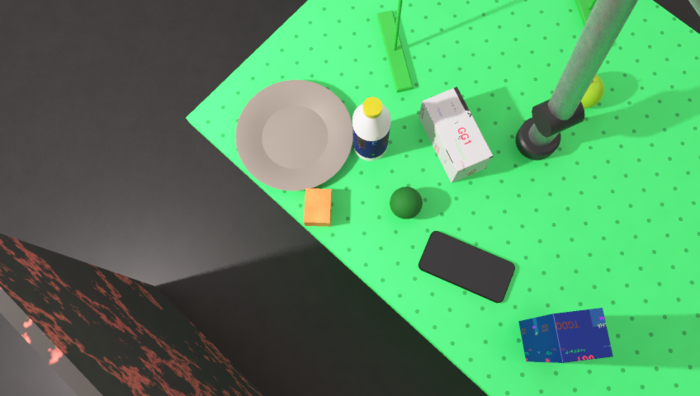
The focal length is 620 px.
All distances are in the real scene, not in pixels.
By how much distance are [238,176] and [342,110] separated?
697 millimetres

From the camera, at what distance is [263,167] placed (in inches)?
42.82

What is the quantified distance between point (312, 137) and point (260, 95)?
0.397ft

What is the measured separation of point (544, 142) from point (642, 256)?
0.256 meters

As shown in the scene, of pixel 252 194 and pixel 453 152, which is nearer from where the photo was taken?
pixel 453 152

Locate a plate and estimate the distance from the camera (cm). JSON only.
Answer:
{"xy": [294, 135], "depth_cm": 111.0}

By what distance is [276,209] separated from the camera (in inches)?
67.11

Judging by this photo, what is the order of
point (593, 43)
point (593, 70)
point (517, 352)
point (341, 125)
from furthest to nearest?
point (341, 125)
point (517, 352)
point (593, 70)
point (593, 43)

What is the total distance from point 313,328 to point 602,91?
928 millimetres

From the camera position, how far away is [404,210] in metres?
1.028

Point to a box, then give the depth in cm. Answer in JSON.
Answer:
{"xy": [454, 134], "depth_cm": 103.3}

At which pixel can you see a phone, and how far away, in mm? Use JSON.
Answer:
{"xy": [466, 266], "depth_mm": 1044}

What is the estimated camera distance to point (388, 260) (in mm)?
1056

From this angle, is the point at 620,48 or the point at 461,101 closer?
the point at 461,101

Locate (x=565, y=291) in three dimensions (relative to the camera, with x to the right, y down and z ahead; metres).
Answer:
(0.361, 0.157, 1.039)

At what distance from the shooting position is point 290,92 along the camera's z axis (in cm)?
112.1

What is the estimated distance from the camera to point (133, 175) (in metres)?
1.735

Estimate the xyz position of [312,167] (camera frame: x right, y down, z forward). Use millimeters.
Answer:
(-66, -54, 1092)

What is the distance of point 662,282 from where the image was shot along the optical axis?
3.415ft

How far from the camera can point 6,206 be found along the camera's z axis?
171.8 centimetres
